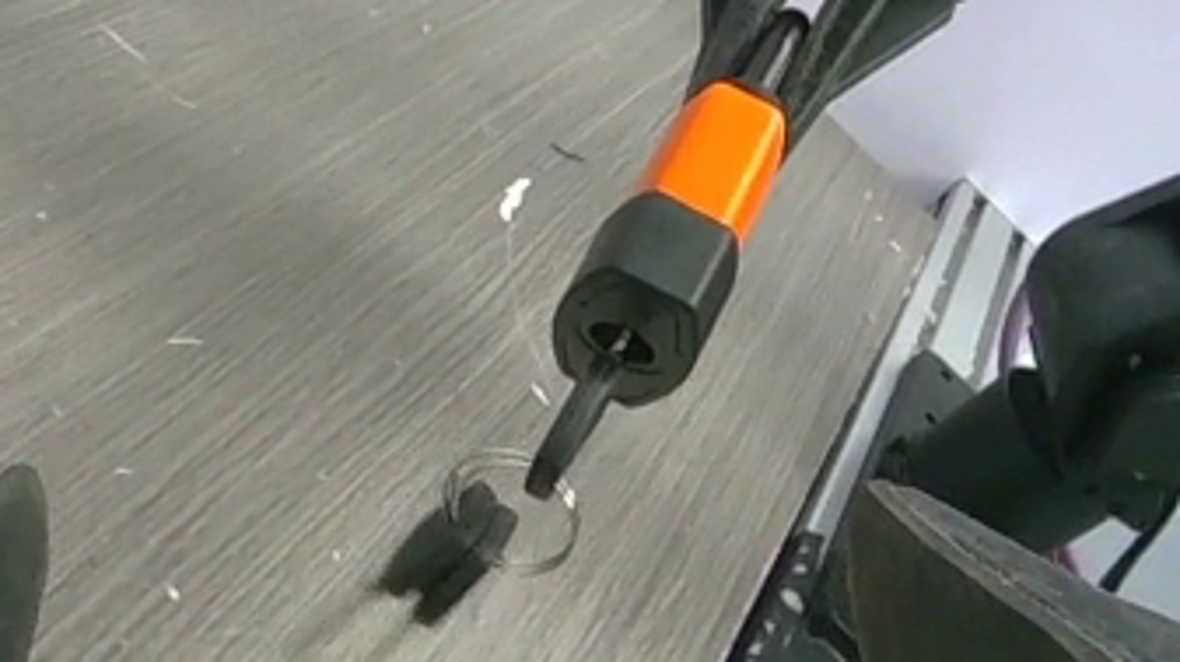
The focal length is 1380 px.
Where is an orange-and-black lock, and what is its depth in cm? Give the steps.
Pixel: (639, 313)
Edges: (546, 496), (751, 85)
Apparent size = √((751 - 546)² + (496 - 85)²) = 459 px
Real size ≈ 7.4 cm
Depth = focal length × real size / apparent size = 1380 × 7.4 / 459 = 22.2 cm
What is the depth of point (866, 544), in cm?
14.4
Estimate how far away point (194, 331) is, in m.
0.373
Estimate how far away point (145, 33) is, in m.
0.437
